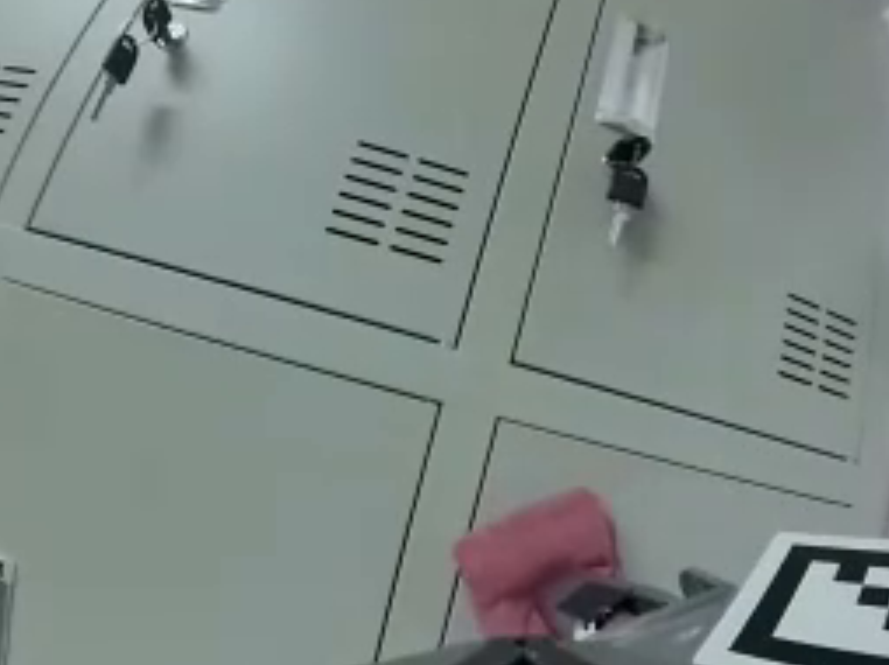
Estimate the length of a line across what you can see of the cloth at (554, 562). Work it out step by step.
Actual size ≈ 8.2 cm
Edges: (469, 601), (619, 533)
Apparent size = sqrt((619 - 469)^2 + (601 - 533)^2) = 165 px
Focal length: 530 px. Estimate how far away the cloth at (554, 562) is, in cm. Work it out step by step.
Distance = focal length * actual size / apparent size = 530 * 8.2 / 165 = 26.3 cm
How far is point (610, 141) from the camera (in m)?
0.32
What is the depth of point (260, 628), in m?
0.25
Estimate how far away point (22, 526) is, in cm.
22.1
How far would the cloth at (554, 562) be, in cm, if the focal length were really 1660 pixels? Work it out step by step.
Distance = focal length * actual size / apparent size = 1660 * 8.2 / 165 = 82.5 cm
